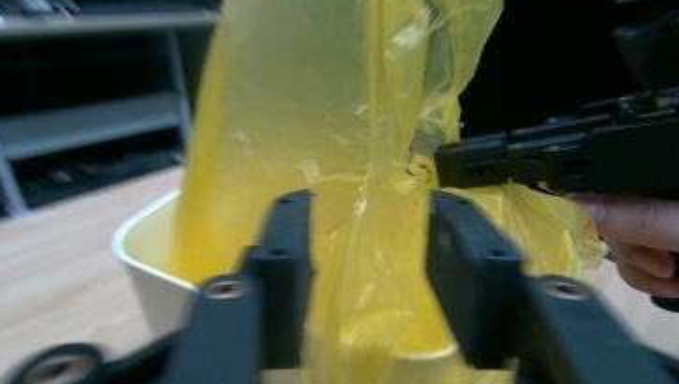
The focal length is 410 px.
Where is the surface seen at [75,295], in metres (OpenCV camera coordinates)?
(-0.228, 0.089, 0.341)

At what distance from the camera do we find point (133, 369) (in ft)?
0.206

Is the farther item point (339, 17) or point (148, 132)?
point (148, 132)

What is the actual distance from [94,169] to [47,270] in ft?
6.219

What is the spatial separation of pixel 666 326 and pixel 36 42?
2107 mm

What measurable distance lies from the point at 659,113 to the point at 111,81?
2.096 meters

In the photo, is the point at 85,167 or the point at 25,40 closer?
the point at 25,40

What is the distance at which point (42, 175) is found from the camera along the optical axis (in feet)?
6.069

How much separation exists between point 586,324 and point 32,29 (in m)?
1.553

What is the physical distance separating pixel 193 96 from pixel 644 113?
2.227 meters

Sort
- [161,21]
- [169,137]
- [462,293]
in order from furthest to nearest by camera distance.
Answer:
1. [169,137]
2. [161,21]
3. [462,293]

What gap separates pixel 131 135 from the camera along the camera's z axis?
2.112m

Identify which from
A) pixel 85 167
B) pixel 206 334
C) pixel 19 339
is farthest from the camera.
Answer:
pixel 85 167

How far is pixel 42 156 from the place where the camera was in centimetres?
183.0

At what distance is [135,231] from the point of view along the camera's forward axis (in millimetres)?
182

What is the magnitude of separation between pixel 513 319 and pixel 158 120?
205.9 centimetres

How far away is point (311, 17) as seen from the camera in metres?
0.167

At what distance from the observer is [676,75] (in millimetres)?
174

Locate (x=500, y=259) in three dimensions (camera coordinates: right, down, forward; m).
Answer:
(0.030, 0.013, 0.076)

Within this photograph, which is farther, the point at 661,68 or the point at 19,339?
the point at 19,339

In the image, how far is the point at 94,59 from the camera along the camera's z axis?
1.769 metres

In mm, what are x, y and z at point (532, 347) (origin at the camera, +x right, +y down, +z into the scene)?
(33, 27, 69)

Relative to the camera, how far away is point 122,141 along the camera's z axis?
6.879ft
